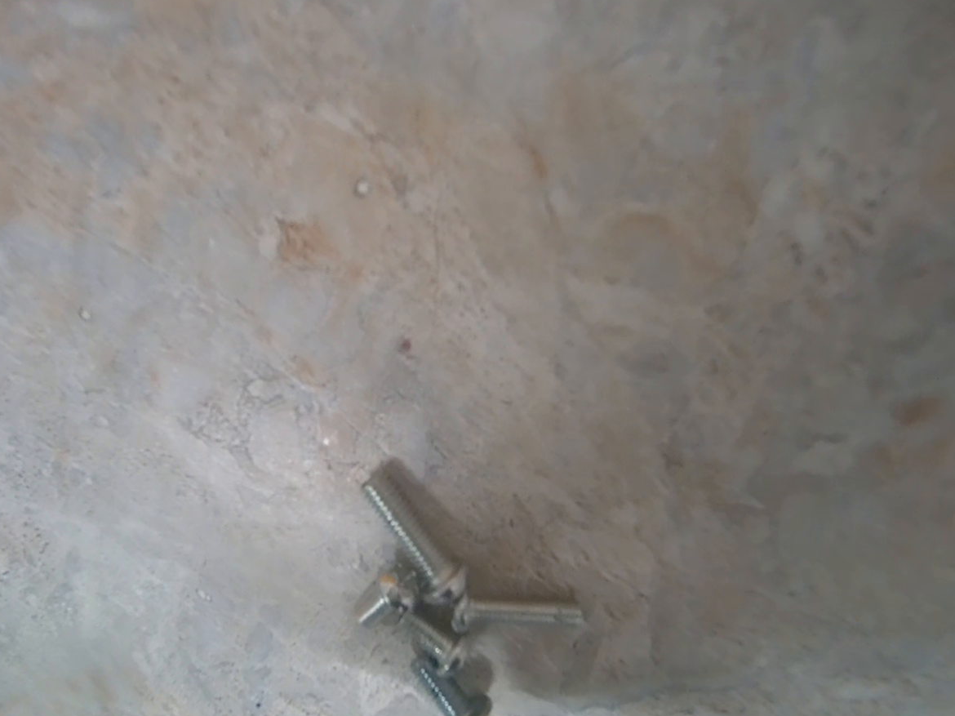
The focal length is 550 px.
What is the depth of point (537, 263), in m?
0.082
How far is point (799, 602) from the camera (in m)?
0.093
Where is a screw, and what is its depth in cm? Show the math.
Position in the image: (440, 575)
Edge pixels: (364, 484), (457, 598)
Size in the image = √((457 - 364)² + (598 - 484)²) = 147 px
Physical size ≈ 2.5 cm
Distance from the camera = focal length · physical size / size in the image = 550 · 2.5 / 147 = 9.4 cm
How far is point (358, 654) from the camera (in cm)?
11.2
